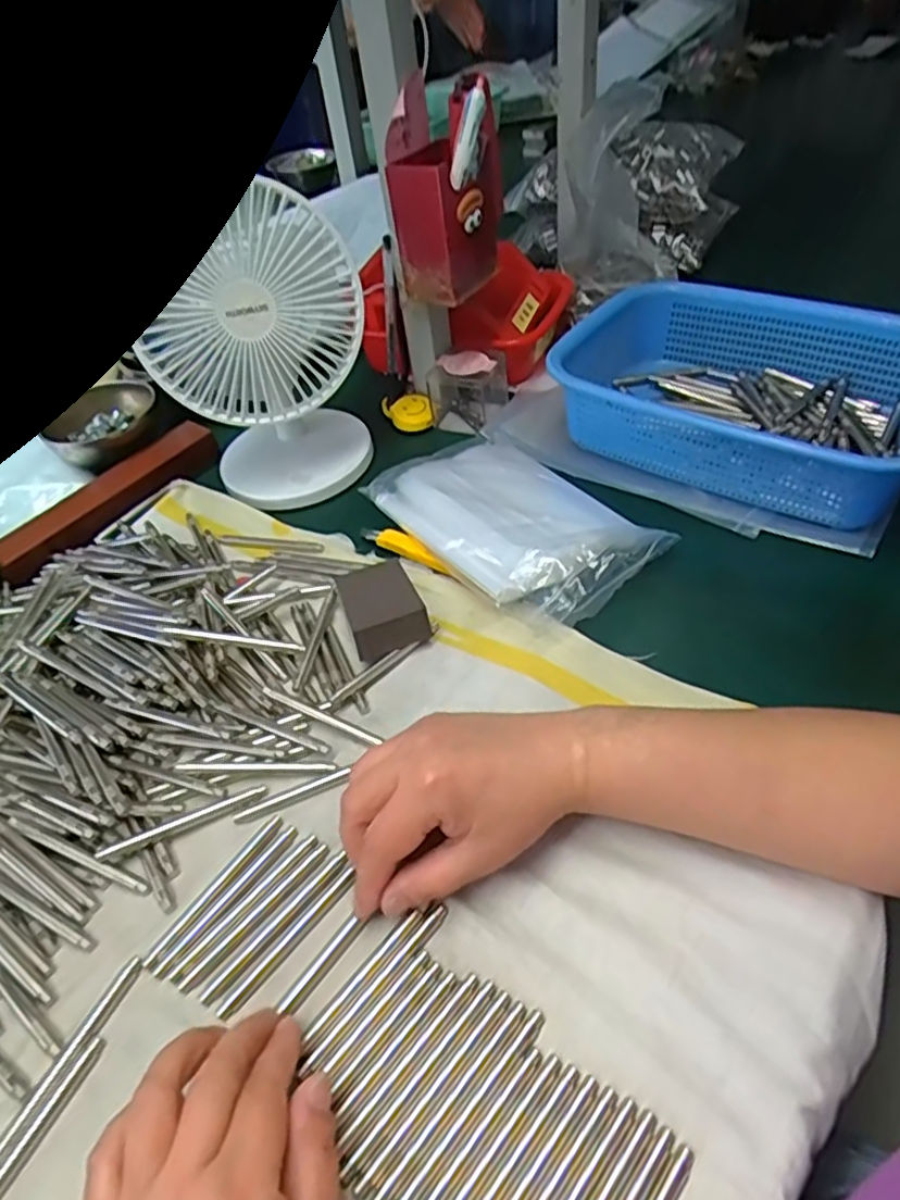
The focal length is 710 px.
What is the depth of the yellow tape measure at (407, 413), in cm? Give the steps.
Edges: (381, 409), (432, 409)
Physical size: about 4.9 cm
Size in the image = 432 - 381 = 51 px
Distance = focal length * physical size / size in the image = 710 * 4.9 / 51 = 68.2 cm
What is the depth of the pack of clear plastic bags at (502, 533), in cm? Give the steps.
Edges: (386, 470), (615, 593)
Physical size: about 19.4 cm
Size in the image = sqrt((615 - 386)^2 + (593 - 470)^2) = 260 px
Distance = focal length * physical size / size in the image = 710 * 19.4 / 260 = 53.0 cm
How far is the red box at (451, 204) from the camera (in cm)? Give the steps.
Edges: (456, 83), (456, 307)
Physical size: about 17.4 cm
Size in the image = 307 - 83 = 224 px
Distance = focal length * physical size / size in the image = 710 * 17.4 / 224 = 55.2 cm
